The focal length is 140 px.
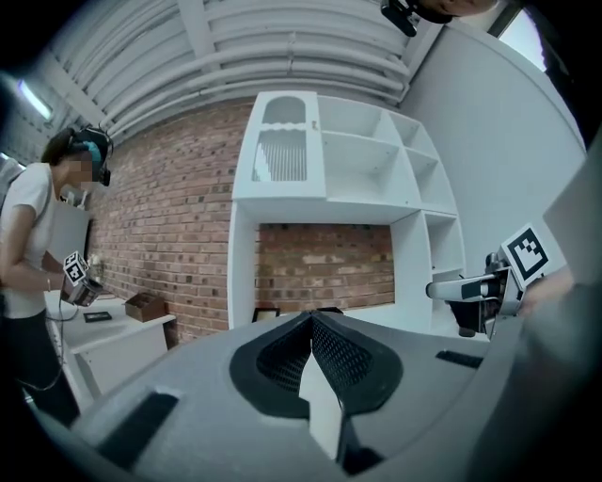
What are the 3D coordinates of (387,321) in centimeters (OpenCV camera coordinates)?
(40.4, 40.2, 59.0)

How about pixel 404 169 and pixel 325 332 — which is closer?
pixel 325 332

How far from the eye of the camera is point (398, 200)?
0.59m

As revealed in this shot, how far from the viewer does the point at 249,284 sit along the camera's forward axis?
532 millimetres

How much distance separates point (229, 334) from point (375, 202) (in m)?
0.51

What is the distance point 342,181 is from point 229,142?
2.693 ft

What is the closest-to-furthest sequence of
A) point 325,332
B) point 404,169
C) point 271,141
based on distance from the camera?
point 325,332 < point 271,141 < point 404,169

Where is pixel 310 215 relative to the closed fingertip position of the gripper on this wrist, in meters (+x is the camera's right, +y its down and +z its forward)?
(0.016, -0.154, 0.458)

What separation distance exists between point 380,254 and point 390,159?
19.94 inches

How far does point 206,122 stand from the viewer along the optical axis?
2.770 feet

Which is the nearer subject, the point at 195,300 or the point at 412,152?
the point at 412,152

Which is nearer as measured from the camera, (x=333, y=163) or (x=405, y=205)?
(x=405, y=205)

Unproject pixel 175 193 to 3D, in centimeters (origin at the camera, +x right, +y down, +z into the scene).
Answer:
(-85.3, -30.7, 72.3)

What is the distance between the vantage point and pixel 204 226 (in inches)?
27.65

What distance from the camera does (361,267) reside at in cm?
71.7

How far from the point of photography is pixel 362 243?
74.0cm

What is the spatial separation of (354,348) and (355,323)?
0.03 m

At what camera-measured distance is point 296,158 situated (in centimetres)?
45.0

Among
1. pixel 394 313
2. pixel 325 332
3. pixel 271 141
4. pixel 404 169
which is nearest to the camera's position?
pixel 325 332

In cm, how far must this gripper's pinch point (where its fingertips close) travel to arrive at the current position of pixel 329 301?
63.2

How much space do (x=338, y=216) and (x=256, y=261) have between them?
0.45 metres

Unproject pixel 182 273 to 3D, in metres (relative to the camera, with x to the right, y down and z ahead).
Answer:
(-0.685, 0.189, 0.646)

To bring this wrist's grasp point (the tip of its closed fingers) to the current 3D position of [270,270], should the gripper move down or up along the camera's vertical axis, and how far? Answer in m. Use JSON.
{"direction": "down", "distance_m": 0.099}

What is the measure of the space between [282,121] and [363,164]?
45.2 centimetres

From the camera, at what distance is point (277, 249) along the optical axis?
0.71 meters

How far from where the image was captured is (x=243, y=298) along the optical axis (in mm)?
455

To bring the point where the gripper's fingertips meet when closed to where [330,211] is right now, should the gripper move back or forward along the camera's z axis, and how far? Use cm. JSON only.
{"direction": "forward", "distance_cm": 41.6}
